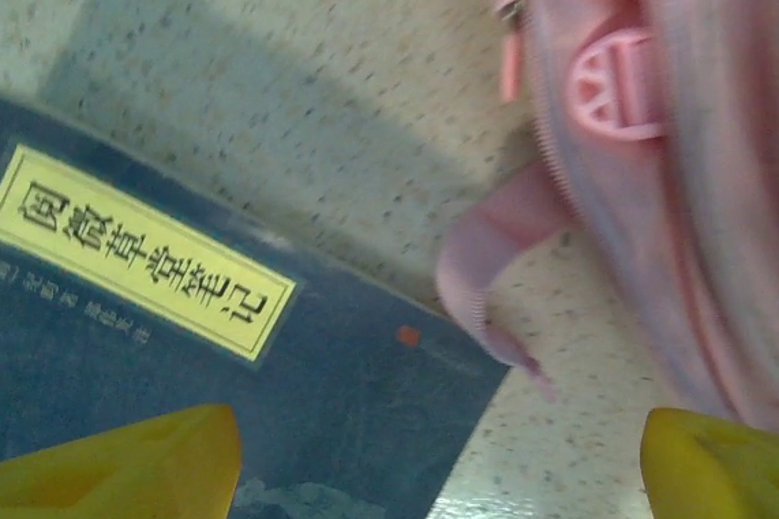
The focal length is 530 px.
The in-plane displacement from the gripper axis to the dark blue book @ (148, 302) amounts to 94 mm to the left and 22 mm down.
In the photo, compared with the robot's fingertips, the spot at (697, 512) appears lower.
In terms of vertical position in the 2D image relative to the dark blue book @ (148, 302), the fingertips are further down.
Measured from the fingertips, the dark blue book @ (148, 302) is 122 mm away.
